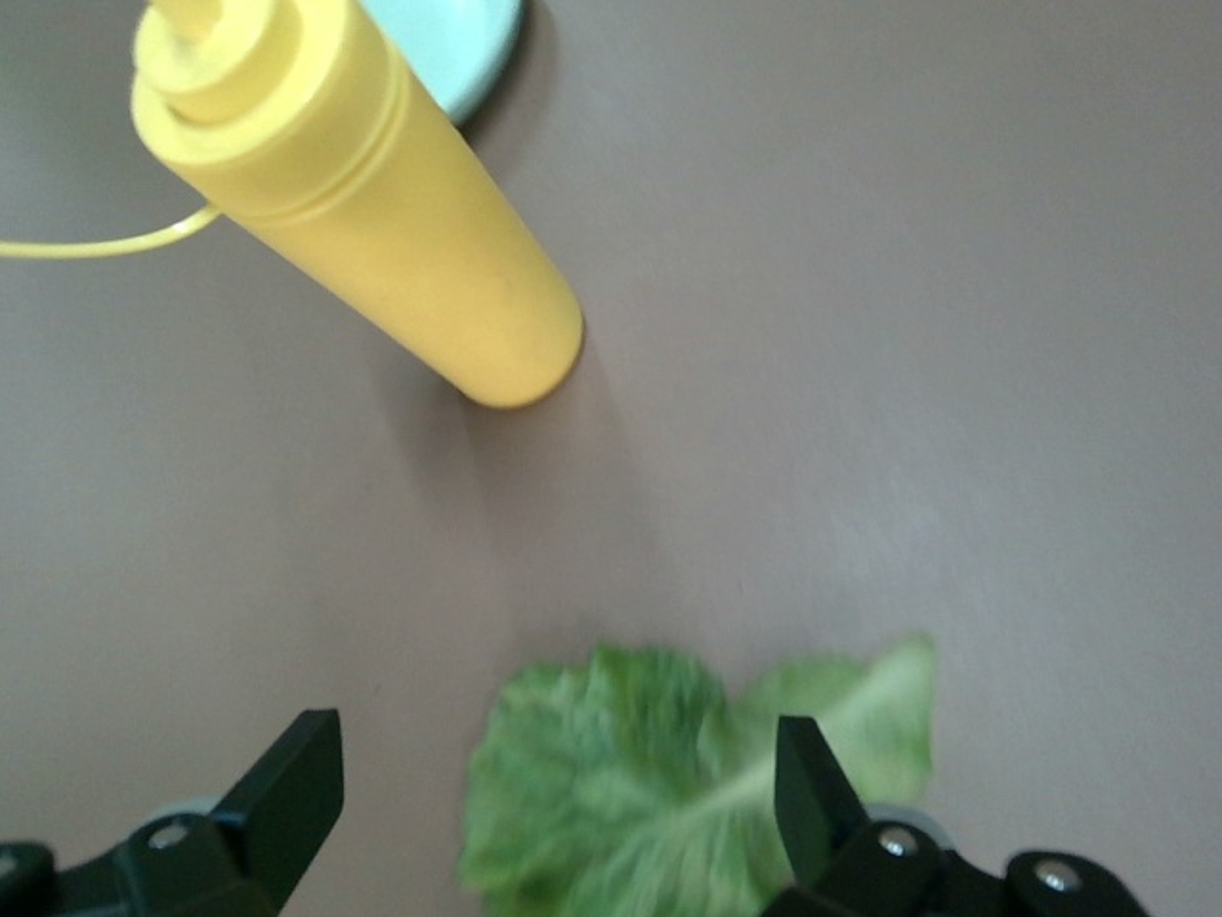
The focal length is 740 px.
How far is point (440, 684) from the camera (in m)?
0.288
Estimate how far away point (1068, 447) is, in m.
0.242
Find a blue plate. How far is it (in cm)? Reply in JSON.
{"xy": [455, 42], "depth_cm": 38.0}
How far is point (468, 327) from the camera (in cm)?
25.1
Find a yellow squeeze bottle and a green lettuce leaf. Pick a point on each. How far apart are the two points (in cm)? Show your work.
Yellow squeeze bottle: pixel (281, 106), depth ≈ 16.4 cm
Green lettuce leaf: pixel (621, 782), depth ≈ 23.9 cm
Difference in the image plane ≈ 19.9 cm
Depth difference = 23.9 − 16.4 = 7.5 cm
Total distance = √(difference in the image plane² + depth difference²) = √(19.9² + 7.5²) = 21.3 cm
